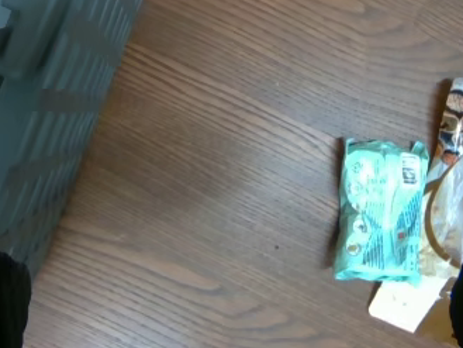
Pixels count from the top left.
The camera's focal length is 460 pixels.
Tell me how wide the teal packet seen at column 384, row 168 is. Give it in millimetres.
I'd say 69 millimetres.
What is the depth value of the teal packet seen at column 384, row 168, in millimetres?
Looks like 390 millimetres.
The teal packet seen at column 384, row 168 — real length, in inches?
I'd put the teal packet seen at column 384, row 168 at 4.5 inches.
